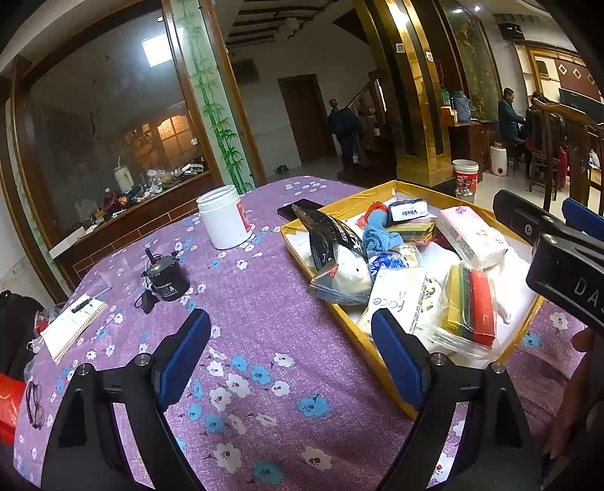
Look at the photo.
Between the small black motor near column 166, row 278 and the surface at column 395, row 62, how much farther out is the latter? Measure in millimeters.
1080

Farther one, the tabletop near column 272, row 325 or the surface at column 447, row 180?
surface at column 447, row 180

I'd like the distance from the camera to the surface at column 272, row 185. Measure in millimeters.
776

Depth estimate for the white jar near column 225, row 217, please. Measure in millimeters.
414

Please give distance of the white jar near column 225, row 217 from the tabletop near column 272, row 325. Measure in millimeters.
243

